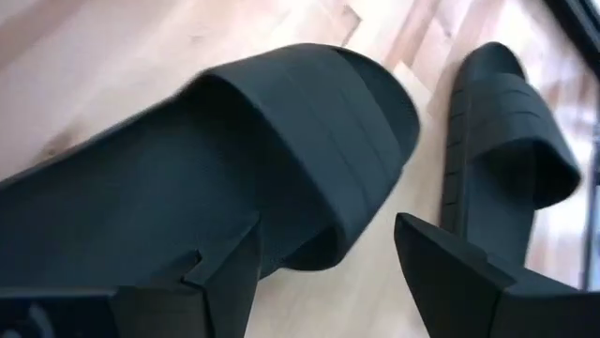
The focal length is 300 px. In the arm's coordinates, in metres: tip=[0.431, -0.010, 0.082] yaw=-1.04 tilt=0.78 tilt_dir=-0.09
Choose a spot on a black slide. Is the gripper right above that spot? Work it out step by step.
Black slide: at (511, 174)
Going straight down, the gripper lands at: (302, 229)
Offset right in the image ≈ 0.202 m
Offset up in the image ≈ 0.052 m
Image right, in the arm's axes = (cos(yaw), sin(yaw)) = (cos(-1.04), sin(-1.04)) = (0.506, -0.862)
Image up, in the arm's axes = (-sin(yaw), cos(yaw)) = (0.862, 0.506)
Move = offset right × image right + offset up × image up = 0.202 × (0.506, -0.862) + 0.052 × (0.862, 0.506) = (0.147, -0.148) m
Goal = tip + move = (0.431, -0.010) + (0.147, -0.148) = (0.578, -0.158) m
Length of the move = √(0.147² + (-0.148)²) = 0.209 m
Lined up (within 0.02 m)? 0.209 ≥ 0.02, so no
